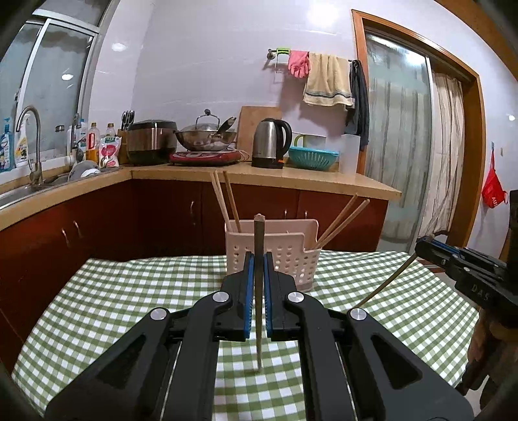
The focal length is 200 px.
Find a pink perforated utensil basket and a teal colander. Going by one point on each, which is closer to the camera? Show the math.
Pink perforated utensil basket: at (290, 240), depth ~ 34.1 cm
Teal colander: at (306, 158), depth ~ 94.1 cm
Compare the depths: 34.1 < 94.1
Closer: pink perforated utensil basket
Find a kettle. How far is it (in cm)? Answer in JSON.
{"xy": [270, 145], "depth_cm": 85.6}
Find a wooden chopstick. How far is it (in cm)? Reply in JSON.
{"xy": [365, 202], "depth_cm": 31.2}
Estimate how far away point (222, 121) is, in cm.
119.0
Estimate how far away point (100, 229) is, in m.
0.594
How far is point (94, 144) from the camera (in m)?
0.798
